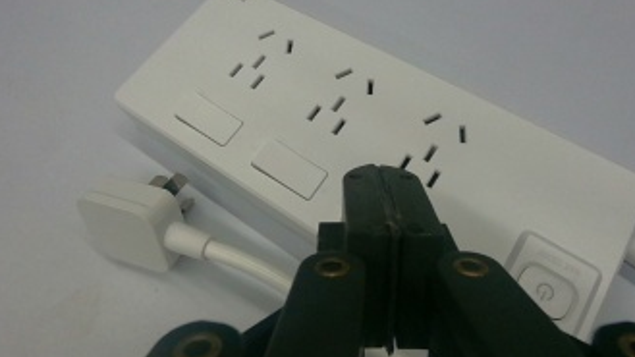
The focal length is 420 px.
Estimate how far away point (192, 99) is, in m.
0.185
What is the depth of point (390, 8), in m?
0.231
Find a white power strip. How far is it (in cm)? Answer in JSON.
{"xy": [282, 103], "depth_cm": 18.1}
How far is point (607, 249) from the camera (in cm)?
14.4
